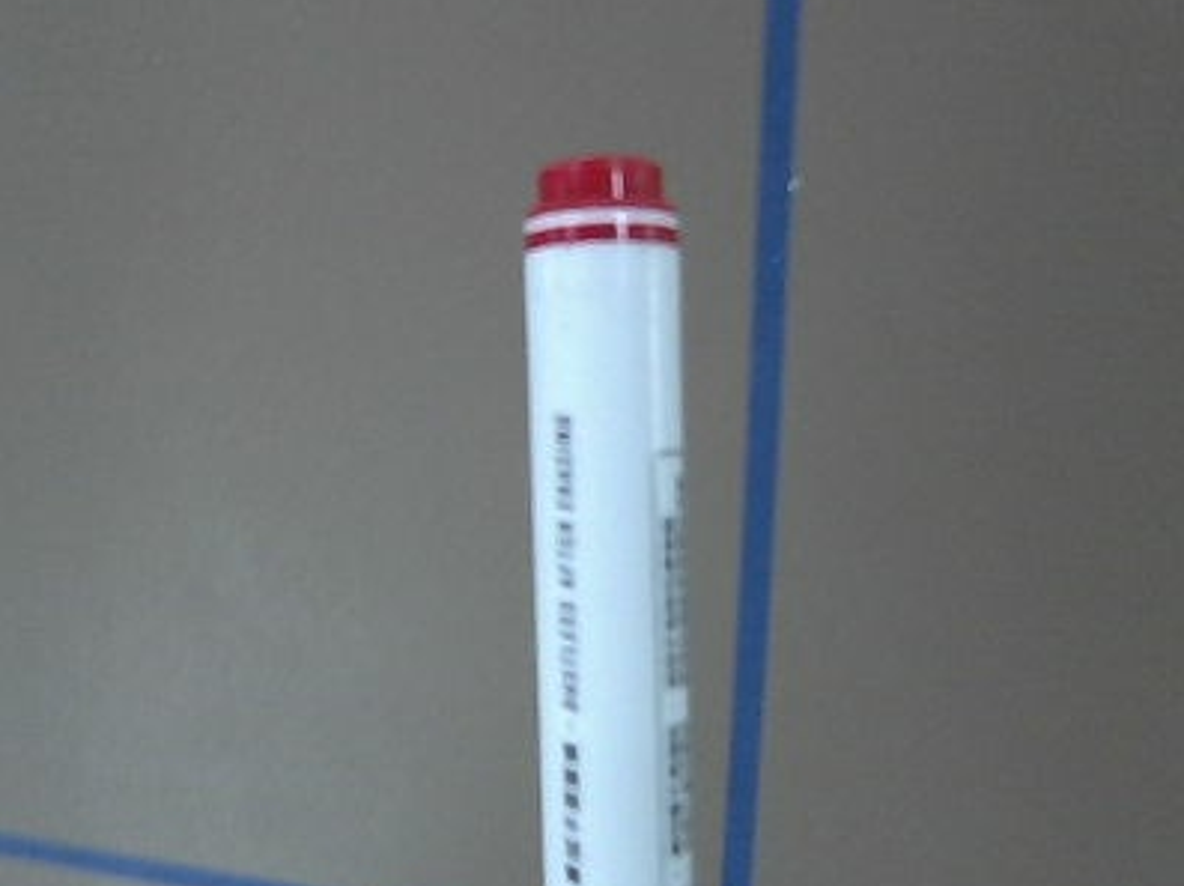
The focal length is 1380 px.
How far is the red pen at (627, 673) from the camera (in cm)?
13.0
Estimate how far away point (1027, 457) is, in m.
0.41
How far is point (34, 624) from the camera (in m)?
0.52
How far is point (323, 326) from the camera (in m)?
0.46
